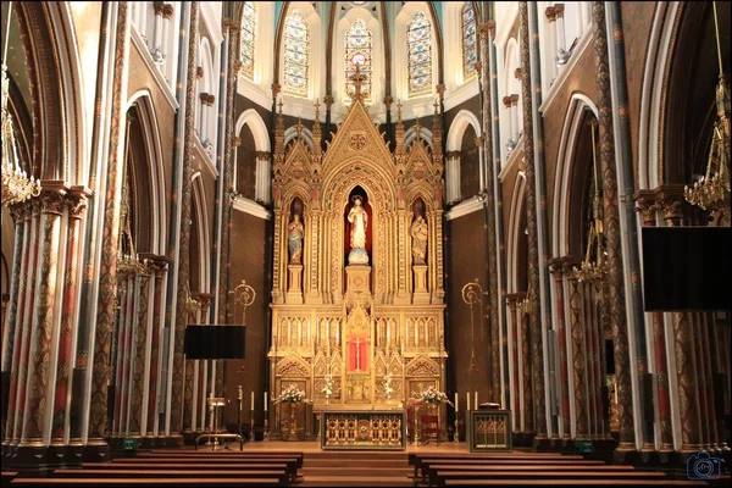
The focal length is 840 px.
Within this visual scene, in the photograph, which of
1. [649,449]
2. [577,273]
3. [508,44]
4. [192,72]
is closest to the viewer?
[649,449]

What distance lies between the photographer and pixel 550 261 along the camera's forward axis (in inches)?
792

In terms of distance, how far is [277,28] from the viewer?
3256 centimetres

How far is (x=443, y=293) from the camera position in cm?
2962

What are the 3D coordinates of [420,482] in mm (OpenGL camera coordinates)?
(912, -4005, -14047)

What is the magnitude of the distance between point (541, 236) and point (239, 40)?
14202 mm

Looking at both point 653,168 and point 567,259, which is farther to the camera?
point 567,259

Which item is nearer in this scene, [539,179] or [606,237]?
[606,237]

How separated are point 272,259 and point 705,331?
18.9m

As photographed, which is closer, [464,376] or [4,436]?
[4,436]

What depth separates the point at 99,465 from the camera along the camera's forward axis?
12.1m

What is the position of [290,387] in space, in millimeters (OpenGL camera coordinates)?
(-2420, -4624, -26984)

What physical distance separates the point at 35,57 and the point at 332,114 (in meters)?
20.0

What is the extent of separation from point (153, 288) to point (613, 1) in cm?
1178

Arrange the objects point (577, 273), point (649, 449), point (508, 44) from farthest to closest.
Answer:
1. point (508, 44)
2. point (577, 273)
3. point (649, 449)

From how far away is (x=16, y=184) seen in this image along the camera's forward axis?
12.1m

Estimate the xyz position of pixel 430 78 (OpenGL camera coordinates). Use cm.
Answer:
(253, 654, -3309)

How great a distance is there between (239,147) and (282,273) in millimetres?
4927

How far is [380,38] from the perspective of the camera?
34.1 metres

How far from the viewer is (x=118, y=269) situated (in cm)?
1708

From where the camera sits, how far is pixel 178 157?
20.7 m

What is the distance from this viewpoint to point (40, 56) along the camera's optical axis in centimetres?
1370

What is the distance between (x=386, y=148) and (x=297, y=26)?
7021 mm
